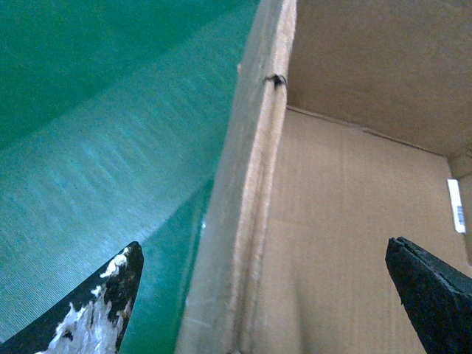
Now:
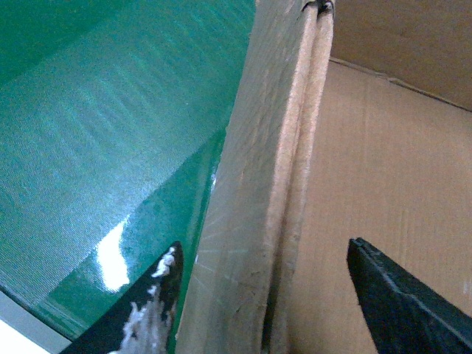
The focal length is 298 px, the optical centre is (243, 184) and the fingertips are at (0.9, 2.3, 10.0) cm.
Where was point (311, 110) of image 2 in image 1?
[270, 156]
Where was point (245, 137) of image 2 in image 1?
[226, 182]
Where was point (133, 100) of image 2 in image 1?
[132, 154]
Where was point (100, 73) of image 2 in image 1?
[102, 130]
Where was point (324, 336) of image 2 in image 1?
out of view
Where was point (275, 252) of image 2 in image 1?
[243, 267]
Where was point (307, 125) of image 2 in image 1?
[267, 168]
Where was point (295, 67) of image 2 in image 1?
[257, 125]
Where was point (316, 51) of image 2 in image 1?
[274, 113]
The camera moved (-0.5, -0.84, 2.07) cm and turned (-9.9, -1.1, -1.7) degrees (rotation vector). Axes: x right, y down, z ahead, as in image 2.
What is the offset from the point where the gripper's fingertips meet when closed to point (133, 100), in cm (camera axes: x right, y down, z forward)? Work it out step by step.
Same point in image 1: (132, 154)
Lens distortion: small
Corrected for the turn = (132, 154) rotated by (9.9, 1.1, 1.7) degrees = (137, 98)
Shift in x = 137 - 133 = 4 px, too small to triangulate
Depth by eye ≈ 27.8 cm
Right of the camera = (x - centre x) · depth / focal length = (133 - 243) · 27.8 / 298 = -10.3 cm
Down from the camera = (y - centre y) · depth / focal length = (100 - 184) · 27.8 / 298 = -7.8 cm
From the fingertips = (right, down, depth) - fingertips = (-10.3, -7.8, 27.8) - (0.9, 2.3, 10.0) = (-11.2, -10.1, 17.8) cm
Would the fingertips close on that exact spot? no
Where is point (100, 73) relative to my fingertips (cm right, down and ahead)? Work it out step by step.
Same point in image 1: (102, 130)
Lens distortion: small
Corrected for the turn = (102, 130) rotated by (9.9, 1.1, 1.7) degrees = (105, 71)
Shift in x = 105 - 100 = 5 px, too small to triangulate
Depth by eye ≈ 27.7 cm
Right of the camera = (x - centre x) · depth / focal length = (100 - 243) · 27.7 / 298 = -13.3 cm
Down from the camera = (y - centre y) · depth / focal length = (73 - 184) · 27.7 / 298 = -10.3 cm
From the fingertips = (right, down, depth) - fingertips = (-13.3, -10.3, 27.7) - (0.9, 2.3, 10.0) = (-14.2, -12.6, 17.7) cm
Would the fingertips close on that exact spot? no
